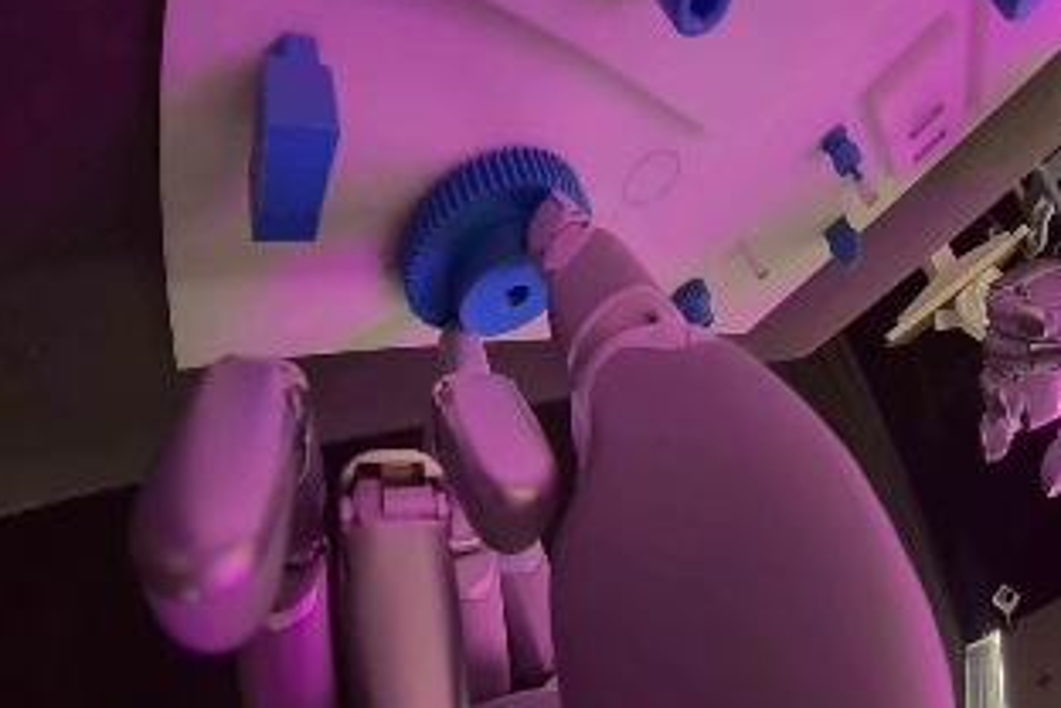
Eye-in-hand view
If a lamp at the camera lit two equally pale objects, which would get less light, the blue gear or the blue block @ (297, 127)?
The blue gear
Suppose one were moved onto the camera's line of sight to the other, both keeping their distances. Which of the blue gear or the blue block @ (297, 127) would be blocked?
The blue gear
